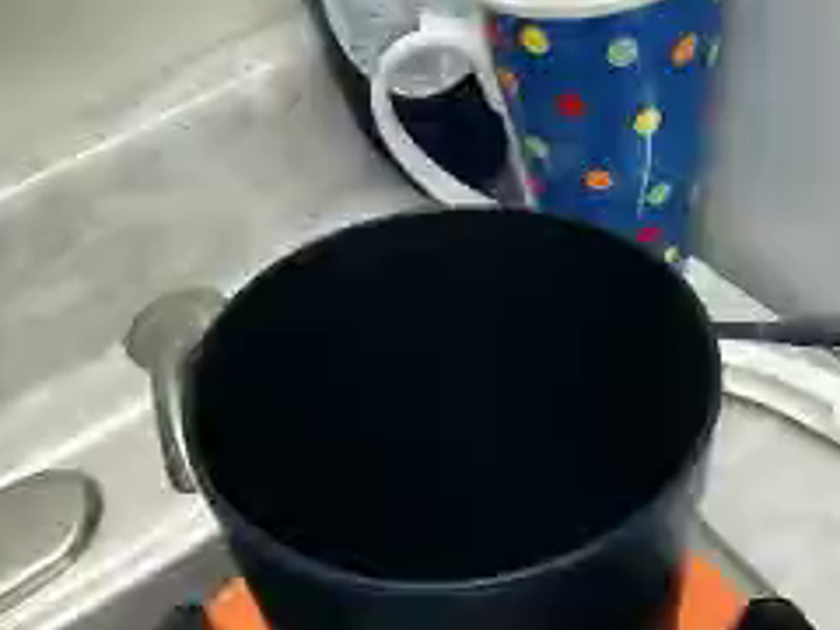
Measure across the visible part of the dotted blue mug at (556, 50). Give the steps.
Actual size ≈ 10.2 cm
Endpoints: (410, 28), (711, 75)
Size in the image = √((711 − 410)² + (75 − 28)²) = 305 px
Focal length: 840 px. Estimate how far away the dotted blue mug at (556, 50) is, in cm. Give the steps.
Depth = focal length × actual size / size in the image = 840 × 10.2 / 305 = 28.1 cm
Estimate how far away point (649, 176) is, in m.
0.301
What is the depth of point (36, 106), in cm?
34.2
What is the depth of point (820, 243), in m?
0.314
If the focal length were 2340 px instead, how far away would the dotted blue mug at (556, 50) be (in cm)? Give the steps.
Depth = focal length × actual size / size in the image = 2340 × 10.2 / 305 = 78.3 cm
